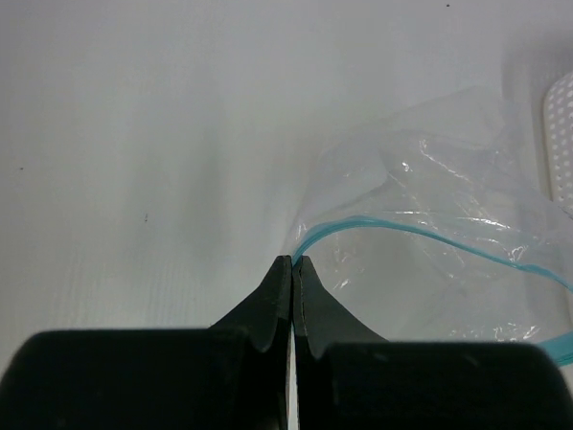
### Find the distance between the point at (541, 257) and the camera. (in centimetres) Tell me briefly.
Roughly 36.1 centimetres from the viewpoint.

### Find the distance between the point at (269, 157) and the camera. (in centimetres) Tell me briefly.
Roughly 30.5 centimetres from the viewpoint.

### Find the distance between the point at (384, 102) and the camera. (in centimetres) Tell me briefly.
Roughly 34.7 centimetres from the viewpoint.

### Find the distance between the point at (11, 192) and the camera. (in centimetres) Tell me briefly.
Roughly 24.6 centimetres from the viewpoint.

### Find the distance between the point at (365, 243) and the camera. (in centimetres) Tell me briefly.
Roughly 31.9 centimetres from the viewpoint.

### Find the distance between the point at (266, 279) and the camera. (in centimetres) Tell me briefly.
Roughly 11.6 centimetres from the viewpoint.

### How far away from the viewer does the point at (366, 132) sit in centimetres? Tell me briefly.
Around 33.6 centimetres.

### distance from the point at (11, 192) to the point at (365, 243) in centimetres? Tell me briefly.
26.3 centimetres

